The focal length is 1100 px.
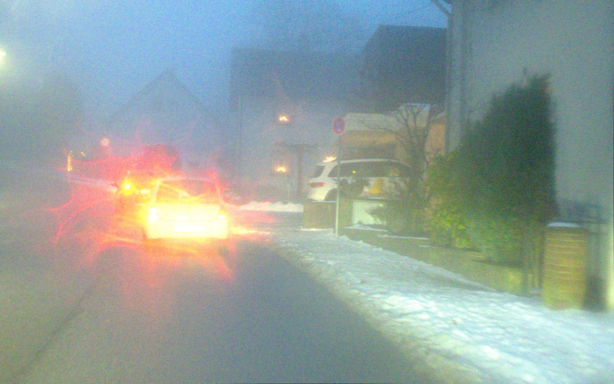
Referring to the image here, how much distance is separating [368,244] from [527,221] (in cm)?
816

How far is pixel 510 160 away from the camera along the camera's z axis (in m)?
14.4

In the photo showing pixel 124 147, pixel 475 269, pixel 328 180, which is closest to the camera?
pixel 475 269

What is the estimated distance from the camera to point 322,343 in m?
9.87

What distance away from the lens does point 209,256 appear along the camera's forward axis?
1975 cm

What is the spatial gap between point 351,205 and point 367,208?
0.36 metres

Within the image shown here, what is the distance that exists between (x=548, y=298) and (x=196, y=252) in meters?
8.22

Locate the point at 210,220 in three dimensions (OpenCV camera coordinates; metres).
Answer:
(-1.71, 0.57, 19.85)

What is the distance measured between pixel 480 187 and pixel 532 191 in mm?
696

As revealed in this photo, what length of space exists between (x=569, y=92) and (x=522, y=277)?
16.2ft

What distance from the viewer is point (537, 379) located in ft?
26.0

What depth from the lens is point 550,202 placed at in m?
14.0

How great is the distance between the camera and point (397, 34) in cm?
3294

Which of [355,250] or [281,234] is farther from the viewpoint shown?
[281,234]

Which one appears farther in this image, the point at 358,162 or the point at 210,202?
the point at 358,162

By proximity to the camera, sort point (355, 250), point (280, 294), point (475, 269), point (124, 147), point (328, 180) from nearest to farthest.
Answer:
point (280, 294) → point (475, 269) → point (355, 250) → point (328, 180) → point (124, 147)

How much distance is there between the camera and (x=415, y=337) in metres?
10.0

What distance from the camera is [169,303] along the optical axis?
1286 cm

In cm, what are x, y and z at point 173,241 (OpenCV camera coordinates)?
(-236, 96, 1973)

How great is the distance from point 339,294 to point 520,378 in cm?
589

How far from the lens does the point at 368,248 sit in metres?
21.1

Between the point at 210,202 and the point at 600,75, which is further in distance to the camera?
the point at 210,202

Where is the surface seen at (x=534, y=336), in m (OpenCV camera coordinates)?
(2.14, 1.38, 10.23)
